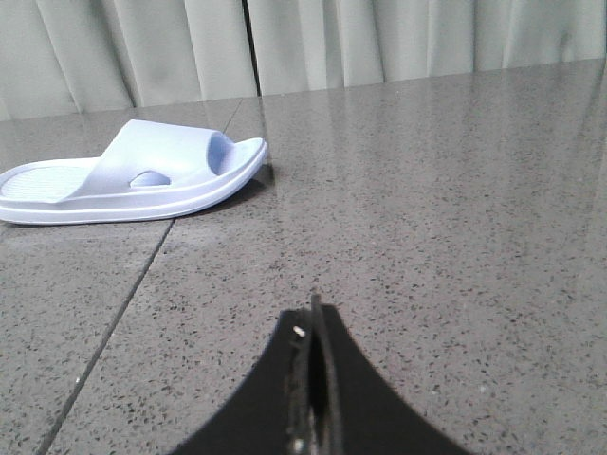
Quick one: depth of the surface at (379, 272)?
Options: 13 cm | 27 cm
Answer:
27 cm
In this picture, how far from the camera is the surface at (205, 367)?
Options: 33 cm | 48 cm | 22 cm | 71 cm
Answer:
22 cm
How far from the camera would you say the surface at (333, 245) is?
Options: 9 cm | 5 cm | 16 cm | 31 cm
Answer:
31 cm
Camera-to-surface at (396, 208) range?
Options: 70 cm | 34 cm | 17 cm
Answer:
34 cm
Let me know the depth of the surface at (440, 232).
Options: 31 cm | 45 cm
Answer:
31 cm
